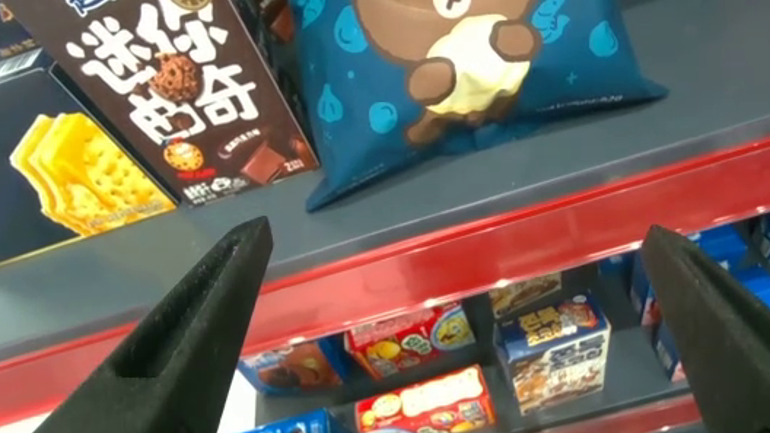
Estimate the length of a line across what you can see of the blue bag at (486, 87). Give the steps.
Real size: about 16.7 cm
Edges: (306, 103), (640, 74)
Size in the image = sqrt((640 - 306)^2 + (103 - 74)^2) = 335 px
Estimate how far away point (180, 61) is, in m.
0.227
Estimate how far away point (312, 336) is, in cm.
26.9
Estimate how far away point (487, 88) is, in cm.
22.2
